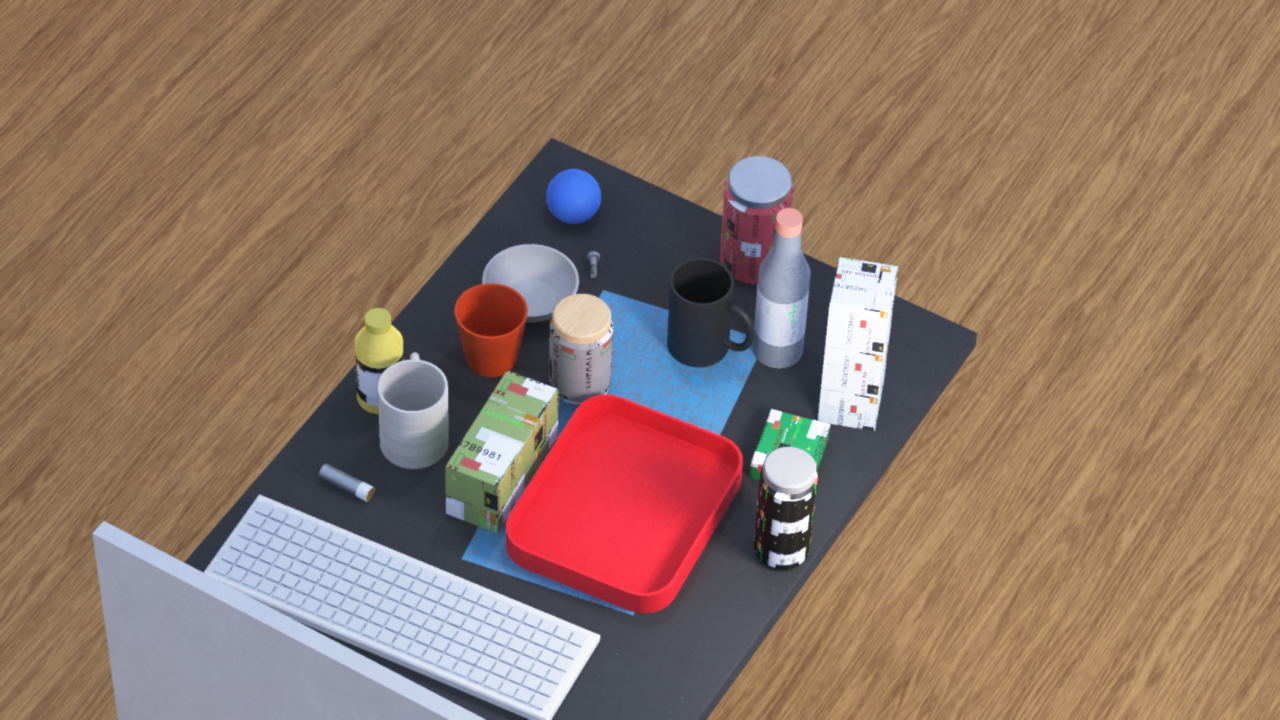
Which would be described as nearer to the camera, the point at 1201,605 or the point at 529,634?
the point at 529,634

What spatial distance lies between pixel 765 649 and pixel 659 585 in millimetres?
874

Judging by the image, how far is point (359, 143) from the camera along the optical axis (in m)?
5.61

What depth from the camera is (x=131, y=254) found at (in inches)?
214.46

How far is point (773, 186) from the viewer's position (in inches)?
172.11

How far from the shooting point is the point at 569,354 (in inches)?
167.94

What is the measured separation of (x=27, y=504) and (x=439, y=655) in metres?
1.24

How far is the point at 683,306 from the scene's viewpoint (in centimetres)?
430.7

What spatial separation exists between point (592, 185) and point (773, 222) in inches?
9.62

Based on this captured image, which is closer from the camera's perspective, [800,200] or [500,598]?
[500,598]

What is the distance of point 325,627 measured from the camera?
4.11 metres

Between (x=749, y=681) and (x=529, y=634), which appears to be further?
(x=749, y=681)

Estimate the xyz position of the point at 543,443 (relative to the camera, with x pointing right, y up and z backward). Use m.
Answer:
(-0.111, -0.096, -4.259)

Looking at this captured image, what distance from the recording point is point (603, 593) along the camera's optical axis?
4145 millimetres

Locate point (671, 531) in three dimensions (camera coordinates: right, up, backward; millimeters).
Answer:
(36, -195, -4217)

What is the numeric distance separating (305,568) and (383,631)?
125mm

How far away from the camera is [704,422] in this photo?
4327 millimetres
